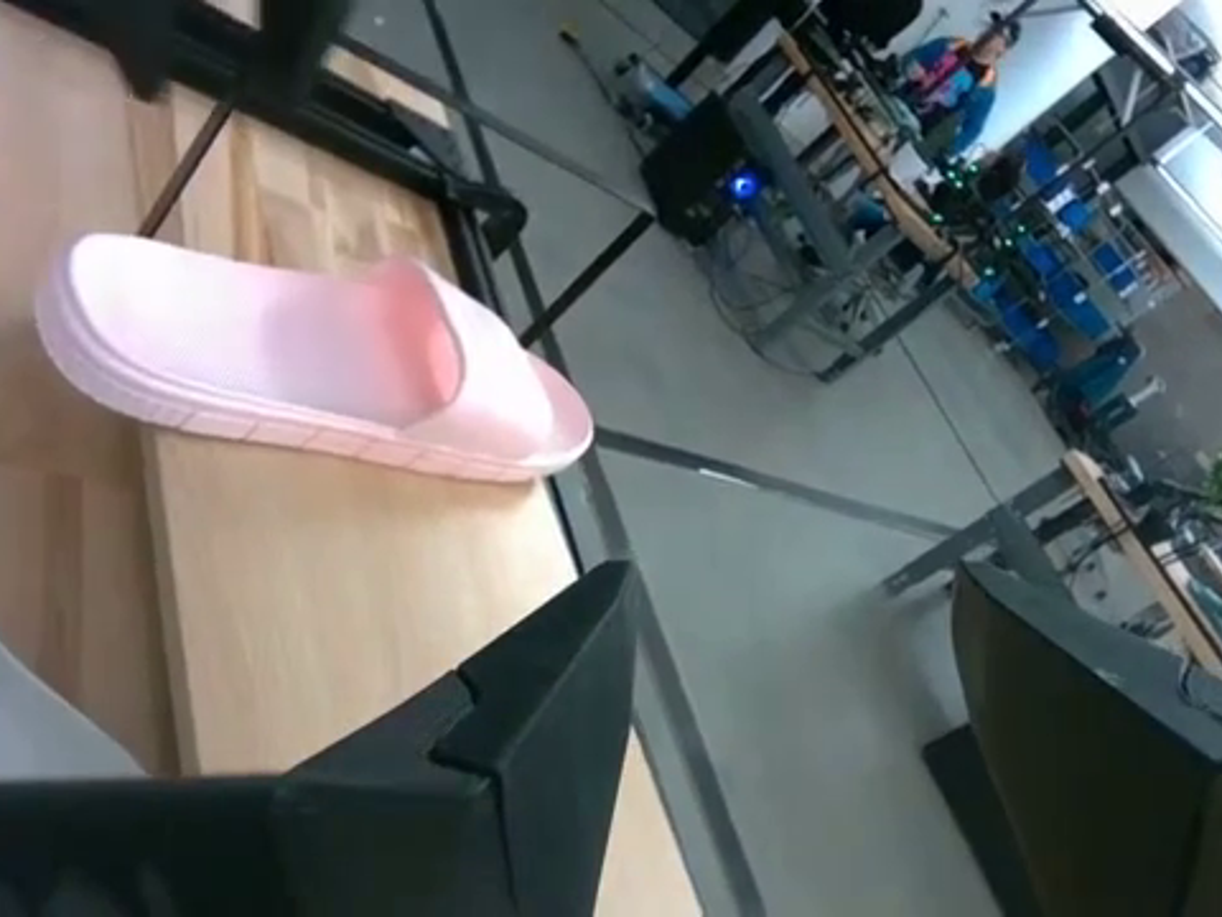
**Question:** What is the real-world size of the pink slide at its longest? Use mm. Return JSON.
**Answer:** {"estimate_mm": 234}

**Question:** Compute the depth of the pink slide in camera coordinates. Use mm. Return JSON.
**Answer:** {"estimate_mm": 352}

